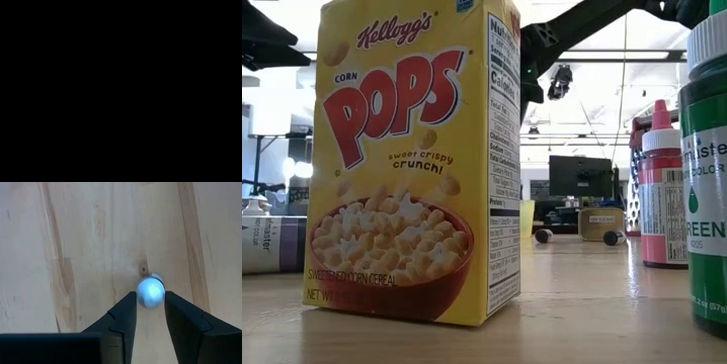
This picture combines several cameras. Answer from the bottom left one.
how much do we translate the arm in the plane at right angles to the fingers to target the white cap at (x=150, y=291)
Reply in plain English.

0.3 cm to the left and 0.6 cm up in the tool frame.

What's the camera depth reading for the white cap at (x=150, y=291)? Reply in plain English.

Depth: 10.8 cm.

